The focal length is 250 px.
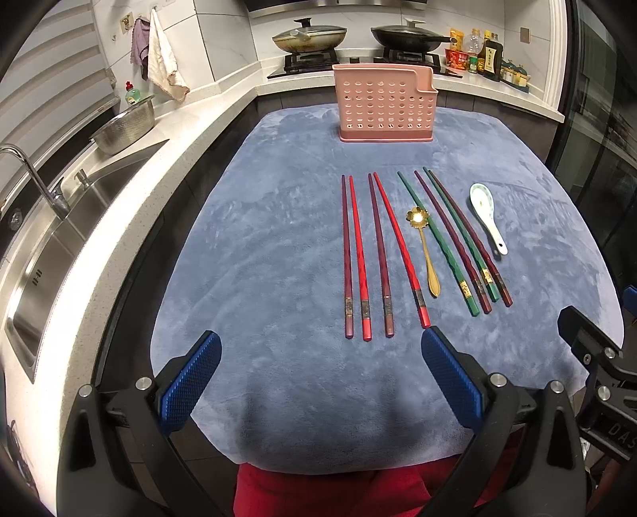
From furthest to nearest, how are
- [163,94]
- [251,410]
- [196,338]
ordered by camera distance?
1. [163,94]
2. [196,338]
3. [251,410]

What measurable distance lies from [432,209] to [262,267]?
0.746ft

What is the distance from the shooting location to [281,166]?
1.292 feet

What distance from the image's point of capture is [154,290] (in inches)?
12.19

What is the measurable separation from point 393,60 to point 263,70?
2.015 ft

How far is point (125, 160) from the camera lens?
0.467m

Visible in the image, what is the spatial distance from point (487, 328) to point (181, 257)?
1.254ft

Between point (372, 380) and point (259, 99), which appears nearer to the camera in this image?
point (372, 380)

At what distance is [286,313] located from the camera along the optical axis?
0.236 metres

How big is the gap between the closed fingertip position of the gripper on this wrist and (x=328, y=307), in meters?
0.105

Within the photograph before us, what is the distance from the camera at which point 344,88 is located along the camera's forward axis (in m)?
0.336

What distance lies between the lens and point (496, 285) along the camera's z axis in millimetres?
219

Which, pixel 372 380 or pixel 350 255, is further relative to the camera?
pixel 350 255

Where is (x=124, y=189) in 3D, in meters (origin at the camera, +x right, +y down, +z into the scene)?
(-0.357, -0.127, 0.332)

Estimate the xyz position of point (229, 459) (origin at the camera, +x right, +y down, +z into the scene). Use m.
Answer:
(-0.080, 0.180, 0.153)

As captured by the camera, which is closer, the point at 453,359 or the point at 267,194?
the point at 453,359

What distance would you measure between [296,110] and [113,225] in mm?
516

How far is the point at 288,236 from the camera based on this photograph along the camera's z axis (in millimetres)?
295

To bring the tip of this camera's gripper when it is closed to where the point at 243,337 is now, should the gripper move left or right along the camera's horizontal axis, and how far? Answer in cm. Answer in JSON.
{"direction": "left", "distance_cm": 7.4}

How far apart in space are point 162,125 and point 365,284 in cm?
80.1

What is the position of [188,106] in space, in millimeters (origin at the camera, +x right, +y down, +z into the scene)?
(-479, -556, 675)

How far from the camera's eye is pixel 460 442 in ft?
0.450

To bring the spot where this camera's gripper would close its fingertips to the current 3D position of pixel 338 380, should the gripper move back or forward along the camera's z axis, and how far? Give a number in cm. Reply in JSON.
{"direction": "forward", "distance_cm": 6.1}

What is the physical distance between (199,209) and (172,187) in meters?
0.112

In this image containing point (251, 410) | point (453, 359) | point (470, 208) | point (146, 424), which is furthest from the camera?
point (470, 208)

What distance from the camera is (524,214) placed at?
0.270m

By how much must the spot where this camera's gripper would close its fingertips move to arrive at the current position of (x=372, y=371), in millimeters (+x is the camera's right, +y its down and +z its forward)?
(46, 63, 62)
